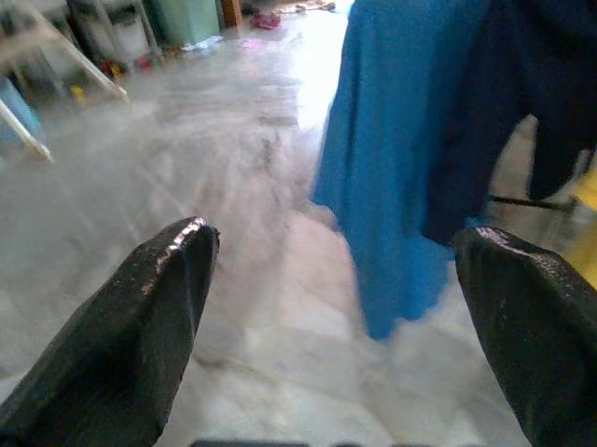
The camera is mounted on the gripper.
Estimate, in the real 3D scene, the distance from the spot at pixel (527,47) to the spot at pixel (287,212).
about 84.4 centimeters
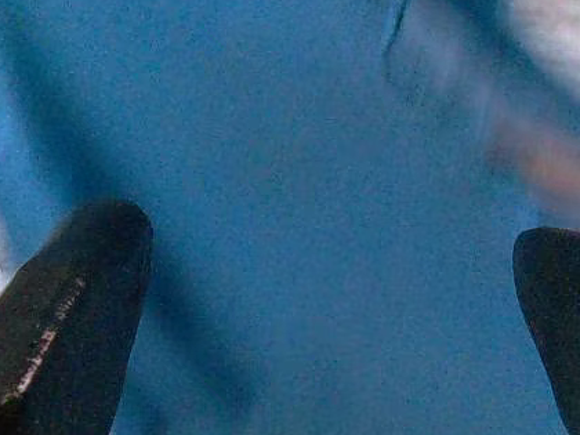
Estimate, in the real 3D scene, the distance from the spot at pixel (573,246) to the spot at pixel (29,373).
about 7.8 centimeters
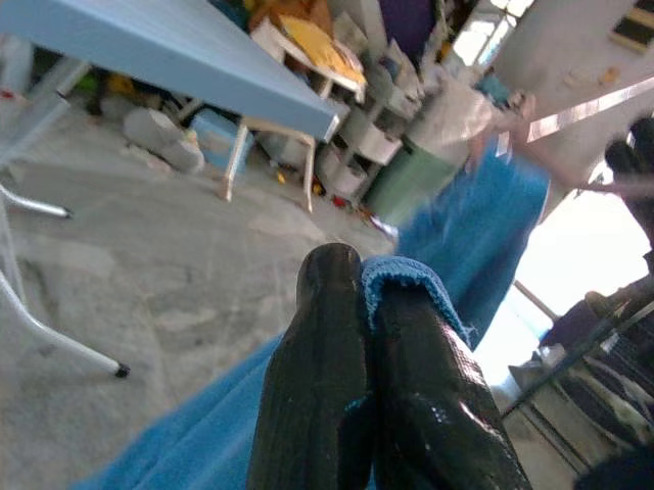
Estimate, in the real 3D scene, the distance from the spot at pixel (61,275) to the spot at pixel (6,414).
about 36.7 centimeters
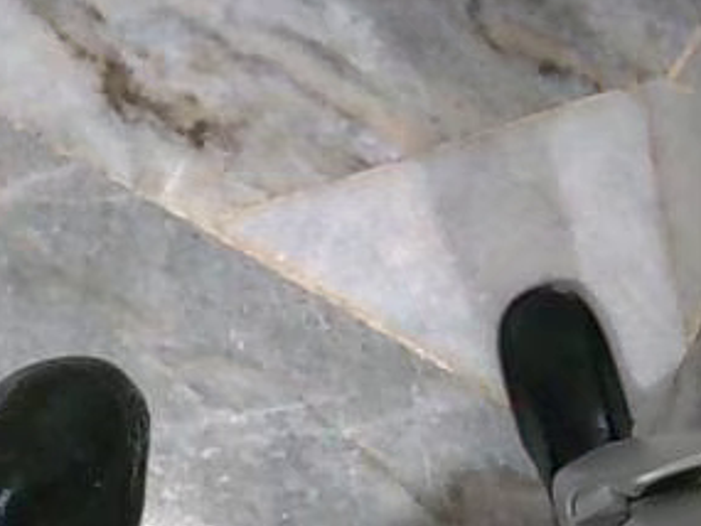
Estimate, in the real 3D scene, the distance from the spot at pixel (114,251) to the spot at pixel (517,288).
about 26.3 centimeters
